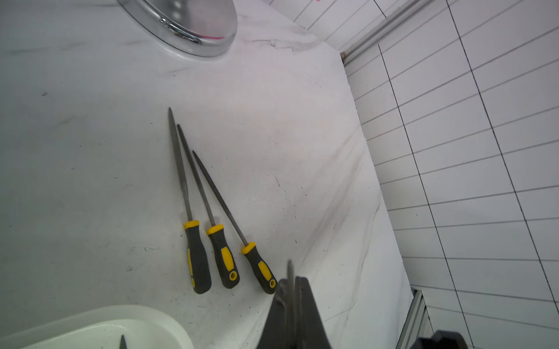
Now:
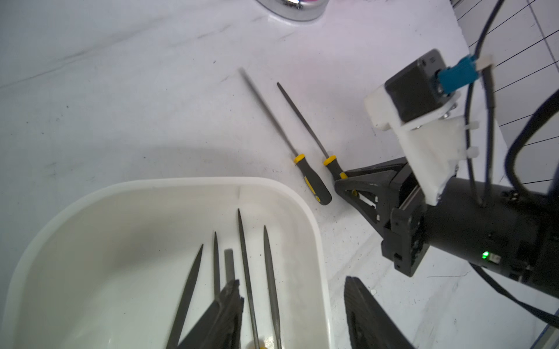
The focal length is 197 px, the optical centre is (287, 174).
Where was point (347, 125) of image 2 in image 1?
[249, 176]
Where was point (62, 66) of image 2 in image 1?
out of view
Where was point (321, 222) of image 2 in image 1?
[213, 301]
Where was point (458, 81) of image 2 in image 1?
moved
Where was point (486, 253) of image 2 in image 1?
moved
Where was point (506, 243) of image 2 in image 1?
moved
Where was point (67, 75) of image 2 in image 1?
out of view
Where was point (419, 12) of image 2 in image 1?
[318, 66]
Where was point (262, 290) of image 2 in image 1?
out of view
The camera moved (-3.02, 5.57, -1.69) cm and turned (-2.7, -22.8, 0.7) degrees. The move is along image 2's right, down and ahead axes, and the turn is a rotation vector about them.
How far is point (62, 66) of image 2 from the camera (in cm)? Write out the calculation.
In image 1: out of view, so can't triangulate
Estimated depth ≈ 16.7 cm
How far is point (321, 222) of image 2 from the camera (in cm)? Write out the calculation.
In image 1: (213, 301)
Lens distortion: small, but non-square pixels can throw off triangulation
Estimated depth ≈ 22.9 cm
